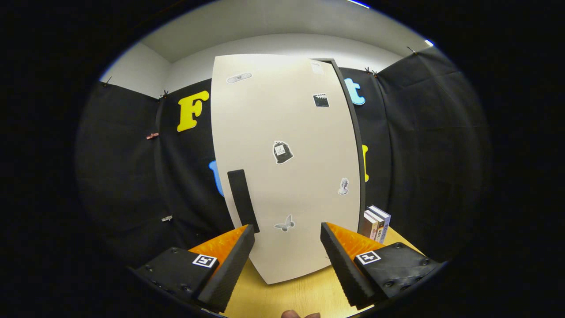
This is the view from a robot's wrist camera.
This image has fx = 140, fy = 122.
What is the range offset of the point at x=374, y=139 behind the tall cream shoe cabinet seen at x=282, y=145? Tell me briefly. About 485 millimetres.
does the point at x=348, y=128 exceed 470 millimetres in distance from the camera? No.
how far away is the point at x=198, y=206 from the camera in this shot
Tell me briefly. It's 746 millimetres away.
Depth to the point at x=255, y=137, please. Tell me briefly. 253 millimetres, roughly.
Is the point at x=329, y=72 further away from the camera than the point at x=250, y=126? Yes.
